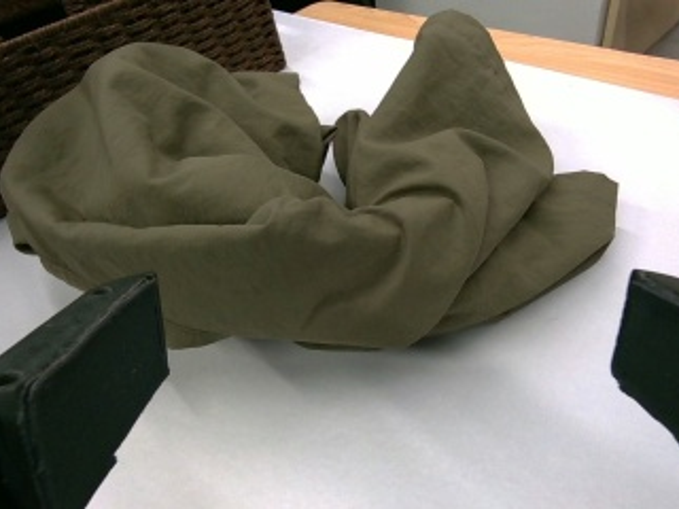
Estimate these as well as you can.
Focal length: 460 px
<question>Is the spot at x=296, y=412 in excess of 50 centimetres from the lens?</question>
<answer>no</answer>
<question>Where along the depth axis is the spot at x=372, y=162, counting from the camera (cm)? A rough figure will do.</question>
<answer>22 centimetres</answer>
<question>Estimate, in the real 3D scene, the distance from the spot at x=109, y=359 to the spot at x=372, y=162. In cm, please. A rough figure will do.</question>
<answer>17 centimetres</answer>
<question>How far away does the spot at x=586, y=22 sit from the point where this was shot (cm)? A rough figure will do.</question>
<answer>127 centimetres</answer>
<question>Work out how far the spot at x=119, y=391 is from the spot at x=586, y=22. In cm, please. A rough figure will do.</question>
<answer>155 centimetres</answer>
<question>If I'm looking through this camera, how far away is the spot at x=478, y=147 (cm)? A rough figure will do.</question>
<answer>23 centimetres</answer>
